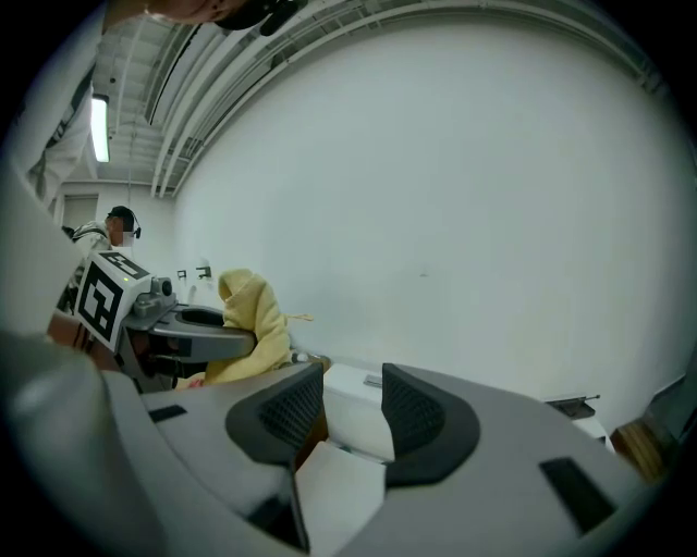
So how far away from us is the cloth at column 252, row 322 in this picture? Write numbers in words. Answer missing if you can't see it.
fifteen centimetres
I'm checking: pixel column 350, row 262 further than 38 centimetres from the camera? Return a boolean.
true
